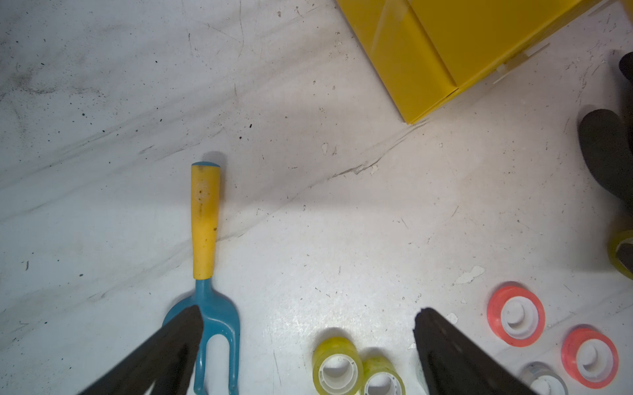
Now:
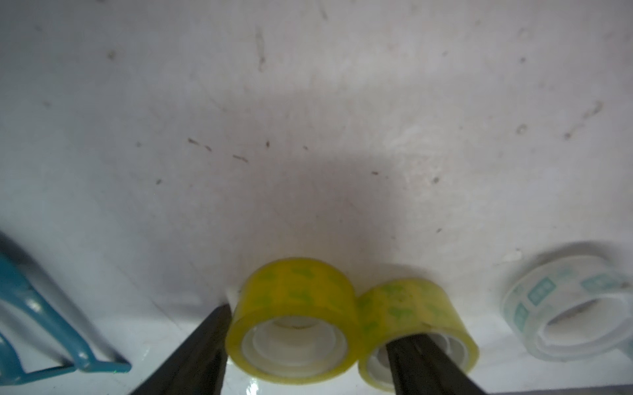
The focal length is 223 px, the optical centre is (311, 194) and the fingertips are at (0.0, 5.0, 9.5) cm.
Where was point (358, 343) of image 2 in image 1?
[362, 375]
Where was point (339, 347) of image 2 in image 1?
[354, 380]
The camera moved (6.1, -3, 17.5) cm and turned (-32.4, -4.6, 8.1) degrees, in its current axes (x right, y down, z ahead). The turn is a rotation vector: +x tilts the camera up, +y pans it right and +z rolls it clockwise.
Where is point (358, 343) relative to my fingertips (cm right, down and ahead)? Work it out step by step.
Same point in image 1: (362, 375)
Lens distortion: small, but non-square pixels can throw off triangulation
Depth by eye: about 7.6 cm
Right of the camera: about 1.6 cm
Down from the camera: about 4.7 cm
Offset = (right, down, depth) - fingertips = (1.6, 4.7, 7.6) - (0.0, 5.0, 9.5) = (1.6, -0.3, -1.9) cm
If I closed now, would that point be between the fingertips? maybe
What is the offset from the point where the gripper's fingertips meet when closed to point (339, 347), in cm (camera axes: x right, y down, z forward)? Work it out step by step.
Same point in image 1: (354, 380)
Lens distortion: small, but non-square pixels can throw off triangulation
Depth by eye: about 8.0 cm
Right of the camera: about 1.0 cm
Down from the camera: about 5.2 cm
Offset = (right, down, depth) - fingertips = (1.0, 5.2, 8.0) - (0.0, 5.0, 9.5) = (1.0, 0.2, -1.5) cm
If I closed now, would that point be between the fingertips? yes
